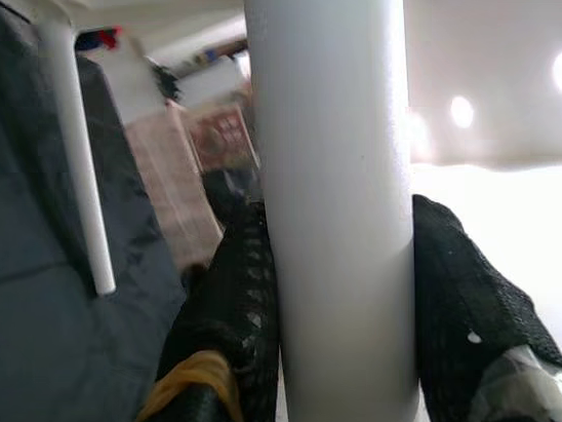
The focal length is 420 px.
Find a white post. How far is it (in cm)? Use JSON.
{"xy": [326, 34], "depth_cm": 6.6}
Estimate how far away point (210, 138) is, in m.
1.278
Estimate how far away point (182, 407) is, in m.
0.063
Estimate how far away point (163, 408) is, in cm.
6.4
